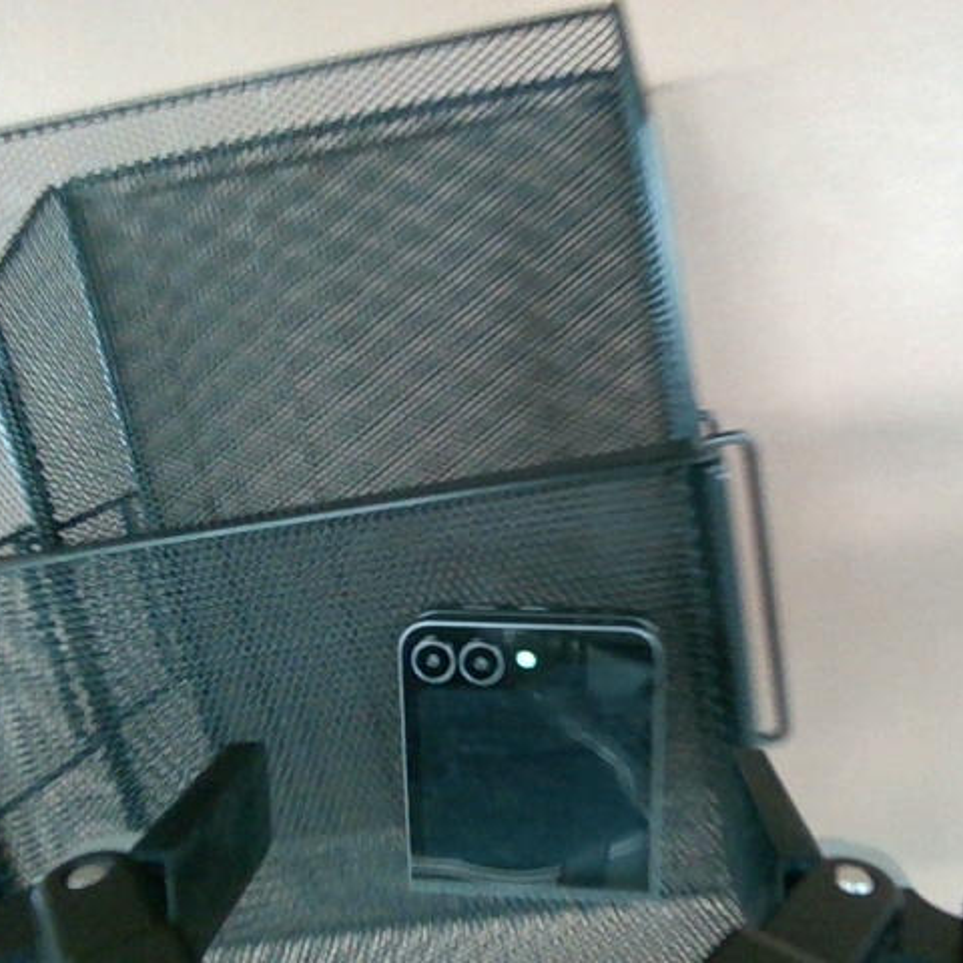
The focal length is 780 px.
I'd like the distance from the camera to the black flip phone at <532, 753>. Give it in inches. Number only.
8.5
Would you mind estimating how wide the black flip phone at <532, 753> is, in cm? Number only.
7.3
